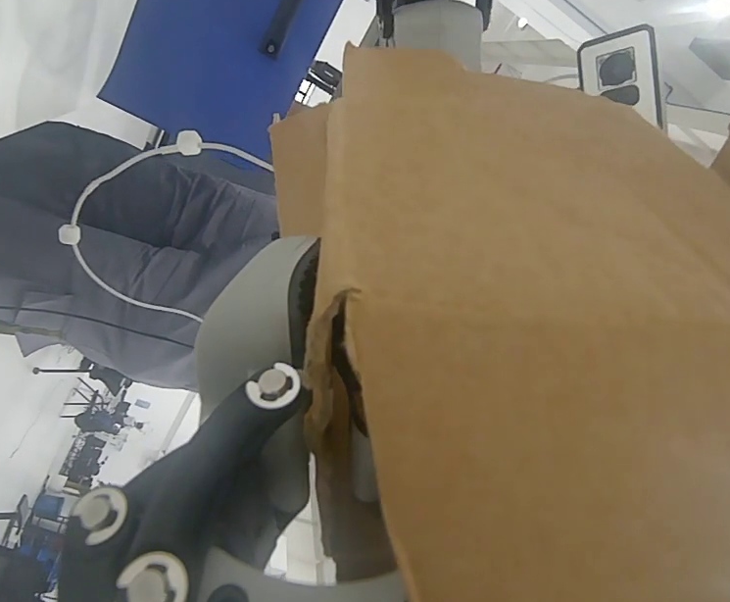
Question: Does point (x=232, y=31) fall at a range of less than 48 inches from the camera? (Y/N)
Answer: Y

Question: Compute the depth of point (x=114, y=299) in camera coordinates. I need it in inches. Digits only.
Answer: 27.4

Question: Say the depth of point (x=189, y=313). I need it in inches. Digits only.
Answer: 29.6

Question: Depth-wise, point (x=221, y=2) or point (x=167, y=317): which comes first?
Answer: point (x=221, y=2)

